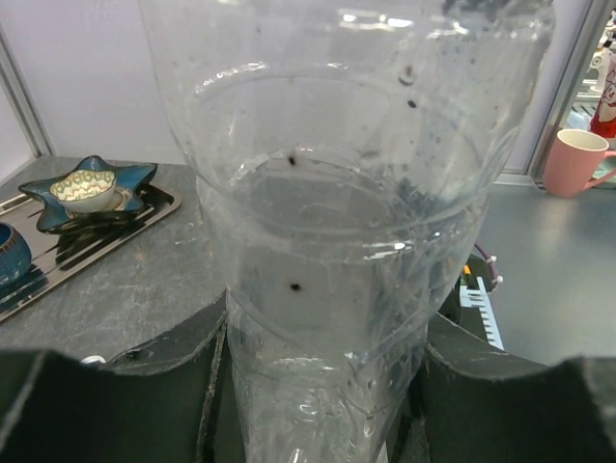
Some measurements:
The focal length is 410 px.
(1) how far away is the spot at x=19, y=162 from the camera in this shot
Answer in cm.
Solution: ~83.5 cm
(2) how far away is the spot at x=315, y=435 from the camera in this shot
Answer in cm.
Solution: ~9.7 cm
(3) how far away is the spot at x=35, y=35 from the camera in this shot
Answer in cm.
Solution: ~73.6 cm
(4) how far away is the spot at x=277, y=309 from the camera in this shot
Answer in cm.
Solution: ~8.6 cm
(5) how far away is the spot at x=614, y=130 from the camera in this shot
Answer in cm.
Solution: ~83.1 cm
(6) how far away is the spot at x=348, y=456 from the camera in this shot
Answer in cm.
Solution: ~9.9 cm
